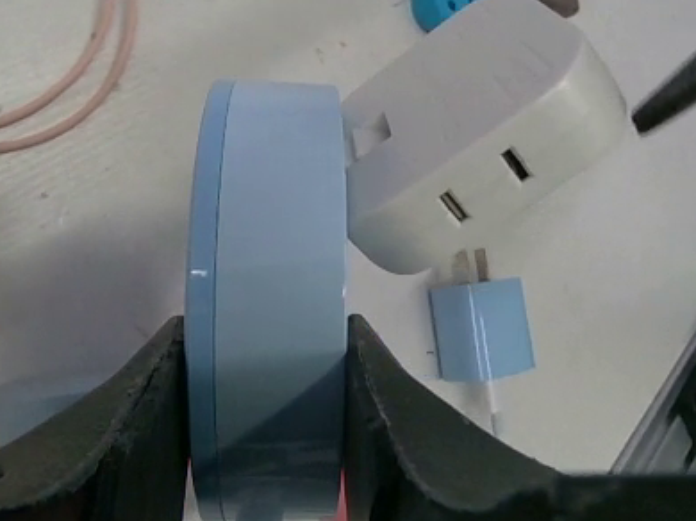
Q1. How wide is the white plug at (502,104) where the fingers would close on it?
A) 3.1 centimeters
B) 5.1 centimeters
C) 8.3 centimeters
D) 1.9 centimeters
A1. B

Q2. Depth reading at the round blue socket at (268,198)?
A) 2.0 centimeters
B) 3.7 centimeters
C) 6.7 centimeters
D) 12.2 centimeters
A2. D

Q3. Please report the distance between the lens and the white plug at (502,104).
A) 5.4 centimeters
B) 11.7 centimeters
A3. B

